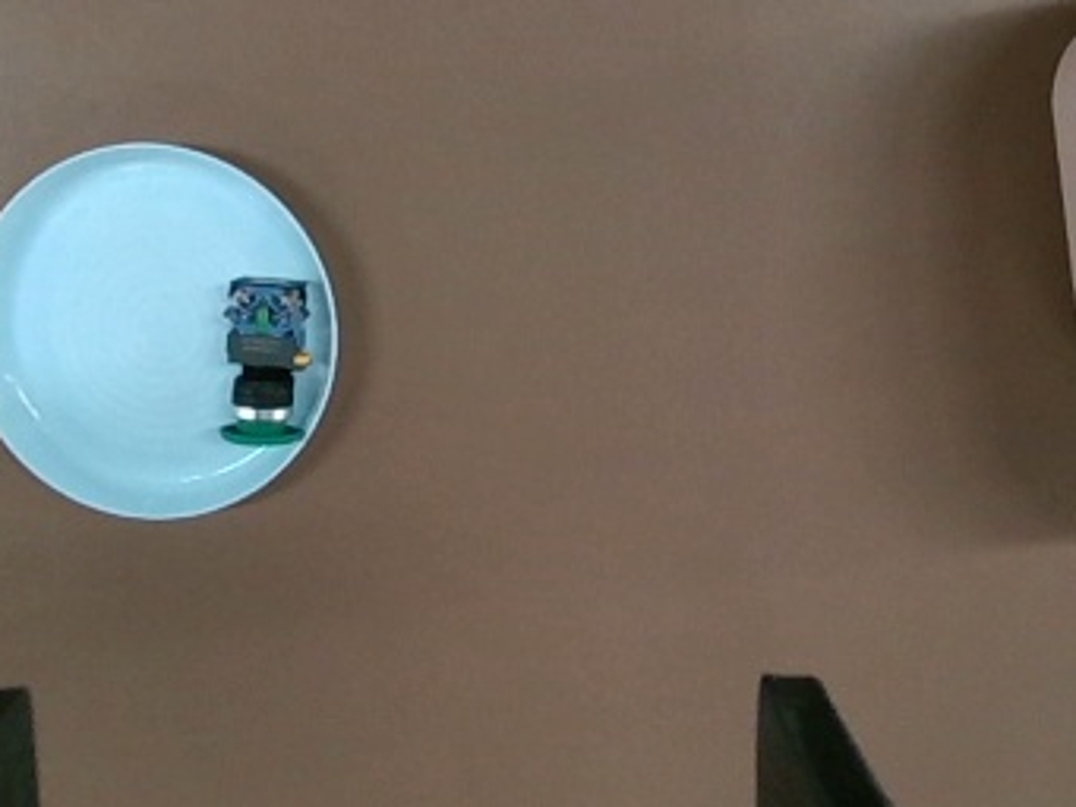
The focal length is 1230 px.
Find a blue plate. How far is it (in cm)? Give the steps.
Location: (102, 272)
Endpoints: (151, 146), (151, 518)
Span in the image = 518 − 146 = 372 px
Real span ≈ 18.3 cm
Distance = focal length × real span / span in the image = 1230 × 18.3 / 372 = 60.5 cm
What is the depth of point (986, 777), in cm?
60.2
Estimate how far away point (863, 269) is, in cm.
58.3
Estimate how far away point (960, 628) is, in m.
0.596
